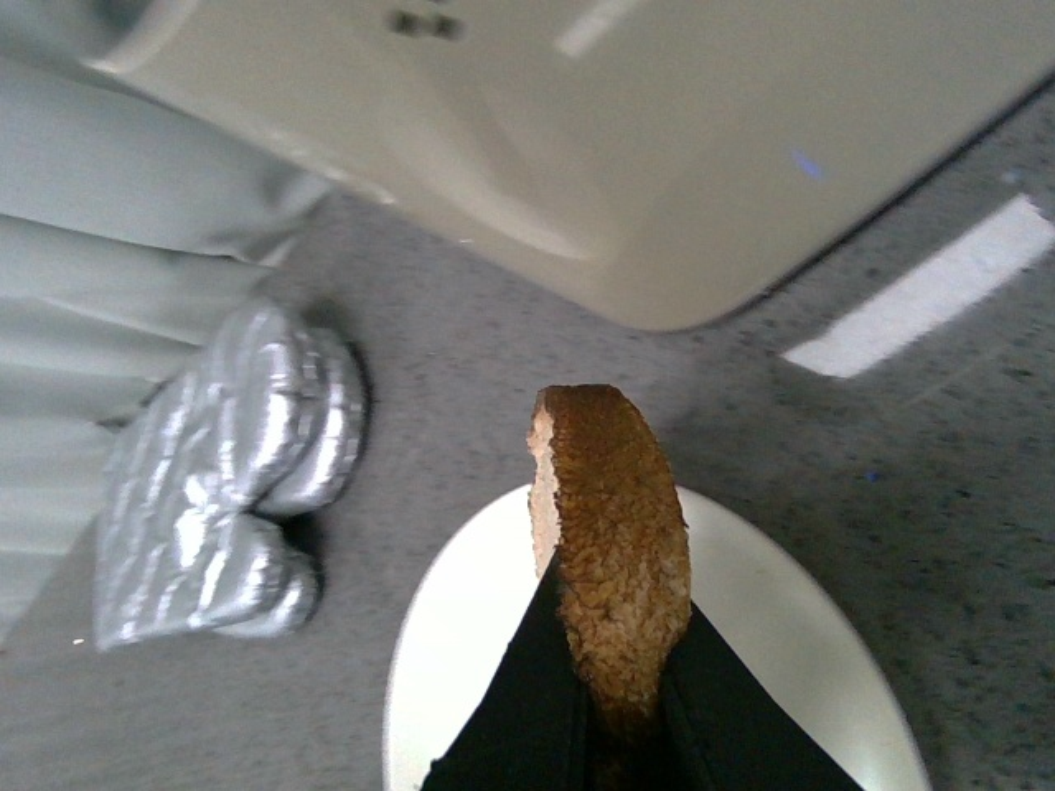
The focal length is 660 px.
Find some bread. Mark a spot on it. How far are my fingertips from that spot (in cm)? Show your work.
Where the fingertips would meet: pixel (579, 550), depth ≈ 10.0 cm
Bread: pixel (605, 510), depth ≈ 7.9 cm
Forward = object depth − fingertip depth = 7.9 − 10.0 = -2.1 cm
Right of the fingertips ≈ 0.1 cm
Down from the fingertips ≈ -1.0 cm
Distance = √(forward² + right² + down²) = √((-2.1)² + 0.1² + (-1.0)²) = 2.3 cm
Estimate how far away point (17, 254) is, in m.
0.337
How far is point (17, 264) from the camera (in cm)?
34.1
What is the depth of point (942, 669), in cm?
15.8
